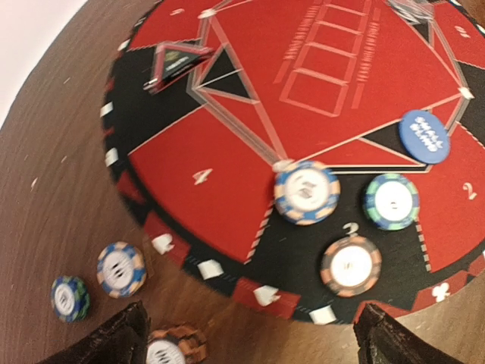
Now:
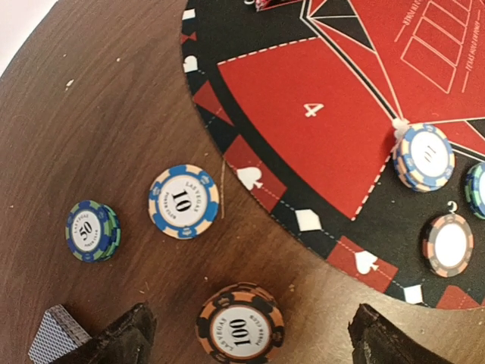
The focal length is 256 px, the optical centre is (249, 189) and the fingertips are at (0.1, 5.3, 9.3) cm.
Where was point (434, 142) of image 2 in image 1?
[312, 177]
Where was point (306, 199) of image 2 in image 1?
[206, 252]
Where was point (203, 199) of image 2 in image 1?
[130, 266]
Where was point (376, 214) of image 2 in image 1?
[269, 253]
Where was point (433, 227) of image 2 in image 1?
[325, 254]
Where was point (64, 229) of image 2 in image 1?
[51, 300]
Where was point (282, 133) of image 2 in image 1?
[181, 202]
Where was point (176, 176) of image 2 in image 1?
[111, 252]
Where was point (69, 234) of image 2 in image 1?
[54, 304]
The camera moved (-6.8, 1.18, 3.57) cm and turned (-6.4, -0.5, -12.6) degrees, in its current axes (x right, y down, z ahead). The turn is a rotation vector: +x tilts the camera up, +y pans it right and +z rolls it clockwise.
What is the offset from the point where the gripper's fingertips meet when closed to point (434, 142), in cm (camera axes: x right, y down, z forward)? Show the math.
In image 1: (312, 177)
Lens distortion: too large to triangulate
Estimated depth ≈ 12.7 cm
Right of the camera ≈ 11.3 cm
Down from the camera ≈ -2.9 cm
Offset = (right, down, depth) − fingertips = (11.3, -2.9, 12.7) − (0.1, 5.3, 9.3) = (11.2, -8.2, 3.4) cm
Between the fingers? no
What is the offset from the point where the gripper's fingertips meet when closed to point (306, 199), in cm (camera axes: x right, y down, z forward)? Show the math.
In image 1: (206, 252)
Lens distortion: small
Corrected for the turn = (206, 252) rotated by (6.4, 0.5, 12.6) degrees = (200, 212)
Parallax in x = 200 − 306 = -106 px
Pixels from centre = 200 − 249 = -49 px
Depth = (focal length × move right − pixels from centre × move ahead) / parallax = (256 × (-6.8) − (-49) × 3.57) / (-106) = (-1740.8 − (-174.93)) / (-106) = -1565.87 / (-106) = 14.8 cm
Right of the camera = (x − centre x) × depth / focal length = (306 − 249) × 14.8 / 256 = 3.3 cm
Down from the camera = (y − centre y) × depth / focal length = (199 − 189) × 14.8 / 256 = 0.6 cm
Offset = (right, down, depth) − fingertips = (3.3, 0.6, 14.8) − (0.1, 5.3, 9.3) = (3.2, -4.7, 5.5) cm
Between the fingers? no
